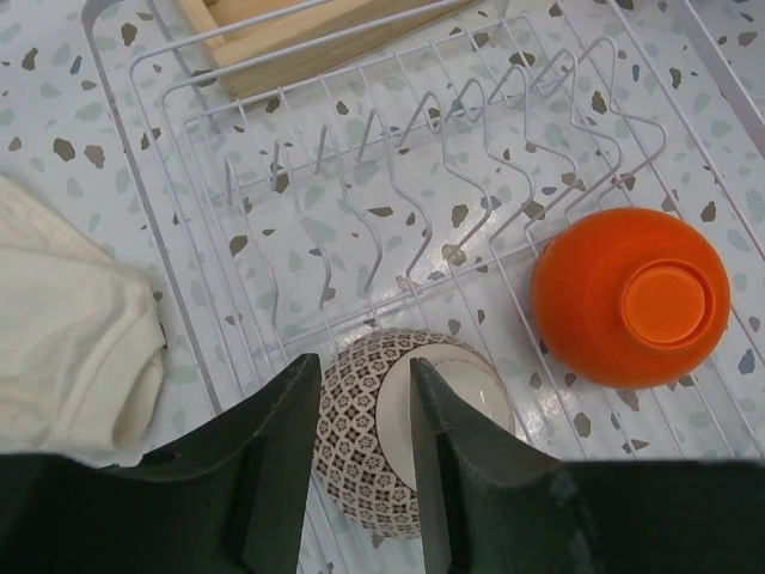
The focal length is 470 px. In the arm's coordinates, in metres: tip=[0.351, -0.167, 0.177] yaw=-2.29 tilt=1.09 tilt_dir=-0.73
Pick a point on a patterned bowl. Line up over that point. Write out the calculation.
Patterned bowl: pixel (362, 453)
Spot straight below the gripper: (367, 382)
Offset right in the picture ≈ -0.001 m
Offset up in the picture ≈ -0.033 m
Picture right, in the arm's axes = (cos(yaw), sin(yaw)) = (cos(-2.29), sin(-2.29)) = (-0.659, -0.752)
Picture up, in the arm's axes = (-sin(yaw), cos(yaw)) = (0.752, -0.659)
Move = offset right × picture right + offset up × picture up = -0.001 × (-0.659, -0.752) + (-0.033) × (0.752, -0.659) = (-0.024, 0.022) m
Target = tip + move = (0.351, -0.167) + (-0.024, 0.022) = (0.327, -0.145) m
Length of the move = √((-0.024)² + 0.022²) = 0.033 m
Lined up before moving (within 0.02 m)? 0.033 ≥ 0.02, so no
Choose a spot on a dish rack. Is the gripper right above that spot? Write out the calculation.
Dish rack: pixel (391, 190)
Spot straight below the gripper: (367, 382)
Offset right in the picture ≈ 0.015 m
Offset up in the picture ≈ 0.144 m
Picture right, in the arm's axes = (cos(yaw), sin(yaw)) = (cos(-2.29), sin(-2.29)) = (-0.659, -0.752)
Picture up, in the arm's axes = (-sin(yaw), cos(yaw)) = (0.752, -0.659)
Move = offset right × picture right + offset up × picture up = 0.015 × (-0.659, -0.752) + 0.144 × (0.752, -0.659) = (0.098, -0.106) m
Target = tip + move = (0.351, -0.167) + (0.098, -0.106) = (0.449, -0.273) m
Length of the move = √(0.098² + (-0.106)²) = 0.144 m
Lined up (within 0.02 m)? 0.144 ≥ 0.02, so no
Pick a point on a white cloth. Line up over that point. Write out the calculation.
White cloth: pixel (80, 331)
Spot straight below the gripper: (367, 382)
Offset right in the picture ≈ -0.170 m
Offset up in the picture ≈ 0.030 m
Picture right, in the arm's axes = (cos(yaw), sin(yaw)) = (cos(-2.29), sin(-2.29)) = (-0.659, -0.752)
Picture up, in the arm's axes = (-sin(yaw), cos(yaw)) = (0.752, -0.659)
Move = offset right × picture right + offset up × picture up = -0.170 × (-0.659, -0.752) + 0.030 × (0.752, -0.659) = (0.135, 0.108) m
Target = tip + move = (0.351, -0.167) + (0.135, 0.108) = (0.486, -0.059) m
Length of the move = √(0.135² + 0.108²) = 0.173 m
Lined up before moving (within 0.02 m)? 0.173 ≥ 0.02, so no
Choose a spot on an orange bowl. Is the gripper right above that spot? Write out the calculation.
Orange bowl: pixel (630, 292)
Spot straight below the gripper: (367, 382)
Offset right in the picture ≈ 0.136 m
Offset up in the picture ≈ 0.045 m
Picture right, in the arm's axes = (cos(yaw), sin(yaw)) = (cos(-2.29), sin(-2.29)) = (-0.659, -0.752)
Picture up, in the arm's axes = (-sin(yaw), cos(yaw)) = (0.752, -0.659)
Move = offset right × picture right + offset up × picture up = 0.136 × (-0.659, -0.752) + 0.045 × (0.752, -0.659) = (-0.056, -0.132) m
Target = tip + move = (0.351, -0.167) + (-0.056, -0.132) = (0.295, -0.299) m
Length of the move = √((-0.056)² + (-0.132)²) = 0.143 m
Lined up (within 0.02 m)? 0.143 ≥ 0.02, so no
